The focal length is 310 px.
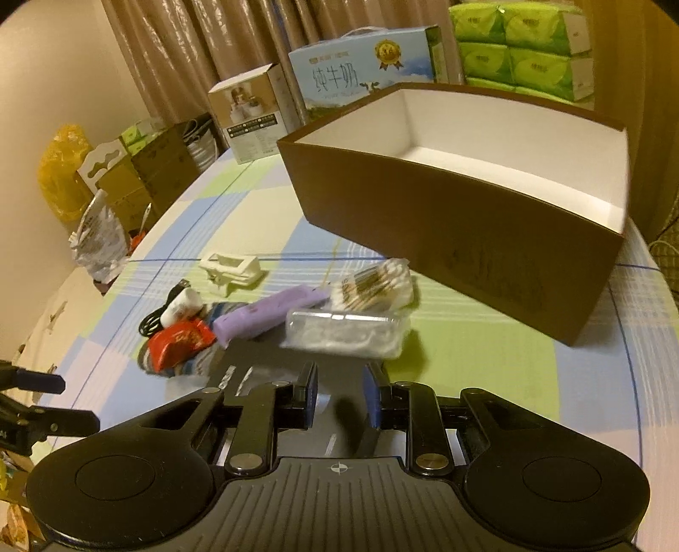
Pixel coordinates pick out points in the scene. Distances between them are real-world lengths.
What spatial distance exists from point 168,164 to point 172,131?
18.6 centimetres

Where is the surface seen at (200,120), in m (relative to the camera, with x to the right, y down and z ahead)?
(-0.719, -0.908, 1.369)

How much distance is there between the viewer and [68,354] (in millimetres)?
368

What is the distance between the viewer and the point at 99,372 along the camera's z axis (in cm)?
32.2

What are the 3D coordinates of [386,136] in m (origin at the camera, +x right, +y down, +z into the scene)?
(0.073, -0.240, 0.436)

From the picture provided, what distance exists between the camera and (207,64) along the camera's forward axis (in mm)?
1202

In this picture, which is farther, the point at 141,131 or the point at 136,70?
the point at 136,70

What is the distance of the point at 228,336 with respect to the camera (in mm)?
252

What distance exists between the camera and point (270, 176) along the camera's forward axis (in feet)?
1.783

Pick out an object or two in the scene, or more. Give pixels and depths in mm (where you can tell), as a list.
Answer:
- empty brown box (446,212): 221 mm
- cotton swab bag (374,287): 276 mm
- black box (229,378): 219 mm
- clear case (344,333)

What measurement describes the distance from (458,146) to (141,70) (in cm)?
195.3

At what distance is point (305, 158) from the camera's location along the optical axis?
11.94 inches

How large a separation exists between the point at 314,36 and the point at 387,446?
1530 mm

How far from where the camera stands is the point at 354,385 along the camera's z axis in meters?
0.193

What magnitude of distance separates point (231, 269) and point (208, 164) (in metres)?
1.376

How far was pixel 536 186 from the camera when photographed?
0.343 metres

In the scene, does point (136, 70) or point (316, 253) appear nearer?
point (316, 253)

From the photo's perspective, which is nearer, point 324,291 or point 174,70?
point 324,291
